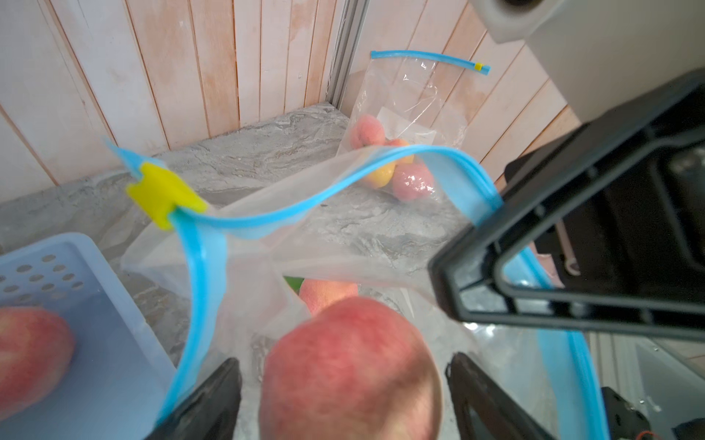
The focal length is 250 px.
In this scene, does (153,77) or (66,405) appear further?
(153,77)

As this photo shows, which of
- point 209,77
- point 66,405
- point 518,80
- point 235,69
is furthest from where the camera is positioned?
point 518,80

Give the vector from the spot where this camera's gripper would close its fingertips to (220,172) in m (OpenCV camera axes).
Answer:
(-0.206, -0.131, 0.309)

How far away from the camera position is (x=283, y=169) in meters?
0.45

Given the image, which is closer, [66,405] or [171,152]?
[66,405]

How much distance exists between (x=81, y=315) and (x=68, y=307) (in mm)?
14

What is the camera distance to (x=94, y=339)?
23.9cm

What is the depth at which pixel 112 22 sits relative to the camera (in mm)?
274

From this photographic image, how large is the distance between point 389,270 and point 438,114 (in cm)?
35.4

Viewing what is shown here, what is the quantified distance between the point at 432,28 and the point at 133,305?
595 mm

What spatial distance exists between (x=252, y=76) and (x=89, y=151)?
0.856 feet

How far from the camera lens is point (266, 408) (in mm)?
86

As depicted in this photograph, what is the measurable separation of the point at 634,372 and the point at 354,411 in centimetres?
62.9

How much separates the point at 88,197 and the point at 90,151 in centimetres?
5.7

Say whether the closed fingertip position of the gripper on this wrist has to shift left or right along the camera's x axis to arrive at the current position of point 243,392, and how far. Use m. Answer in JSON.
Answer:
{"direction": "left", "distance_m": 0.104}

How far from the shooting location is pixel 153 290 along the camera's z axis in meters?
0.28

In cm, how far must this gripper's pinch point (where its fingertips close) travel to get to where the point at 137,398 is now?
25.1

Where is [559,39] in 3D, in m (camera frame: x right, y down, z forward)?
(0.079, -0.064, 0.091)

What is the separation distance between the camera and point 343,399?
0.262 feet

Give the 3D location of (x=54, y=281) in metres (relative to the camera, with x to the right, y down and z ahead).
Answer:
(-0.263, 0.047, 0.222)

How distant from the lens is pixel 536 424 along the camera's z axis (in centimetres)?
6.1

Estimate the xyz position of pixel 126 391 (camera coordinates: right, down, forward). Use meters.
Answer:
(-0.202, 0.144, 0.226)

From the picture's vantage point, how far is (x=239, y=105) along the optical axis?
45.7 centimetres

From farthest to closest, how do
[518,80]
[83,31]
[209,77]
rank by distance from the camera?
[518,80], [209,77], [83,31]

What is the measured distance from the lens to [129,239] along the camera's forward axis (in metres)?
0.30

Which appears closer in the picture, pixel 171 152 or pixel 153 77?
pixel 153 77

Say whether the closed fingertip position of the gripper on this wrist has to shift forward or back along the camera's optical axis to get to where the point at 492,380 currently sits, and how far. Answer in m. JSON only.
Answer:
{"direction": "back", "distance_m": 0.020}
